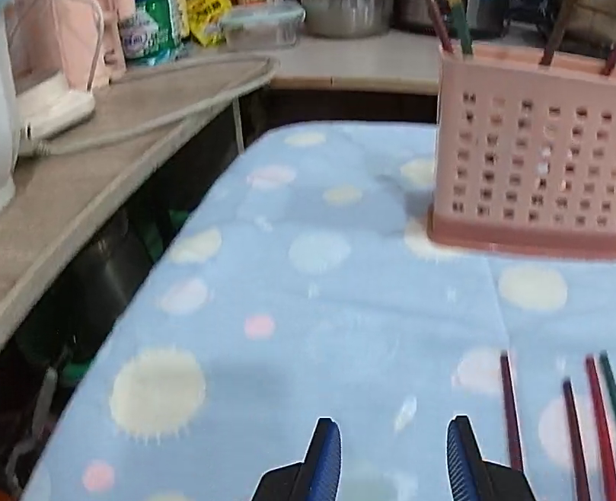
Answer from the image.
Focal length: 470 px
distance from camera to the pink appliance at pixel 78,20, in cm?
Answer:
53.5 centimeters from the camera.
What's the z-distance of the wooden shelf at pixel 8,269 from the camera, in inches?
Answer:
That's 10.8 inches.
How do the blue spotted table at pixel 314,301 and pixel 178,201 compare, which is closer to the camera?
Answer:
The blue spotted table at pixel 314,301.
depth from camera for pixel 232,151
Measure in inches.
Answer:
Around 27.2 inches.
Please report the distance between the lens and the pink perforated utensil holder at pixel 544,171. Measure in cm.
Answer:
Looks like 29.4 centimeters.
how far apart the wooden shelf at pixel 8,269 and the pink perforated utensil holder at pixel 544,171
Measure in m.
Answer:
0.375 meters
